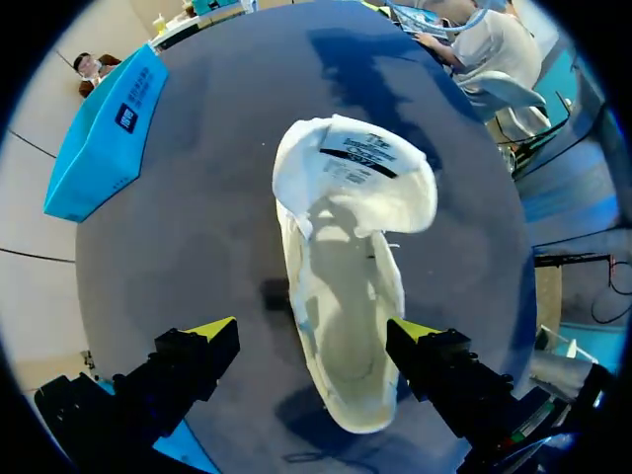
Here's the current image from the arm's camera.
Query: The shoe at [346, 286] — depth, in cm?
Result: 21.6 cm
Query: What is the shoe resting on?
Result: The shoe is resting on a dark grey table.
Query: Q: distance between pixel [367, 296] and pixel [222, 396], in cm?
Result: 24.0 cm
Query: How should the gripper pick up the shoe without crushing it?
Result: Close gently on both sides.
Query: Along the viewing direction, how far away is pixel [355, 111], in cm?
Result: 25.5 cm
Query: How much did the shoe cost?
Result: Can't tell from the photo.
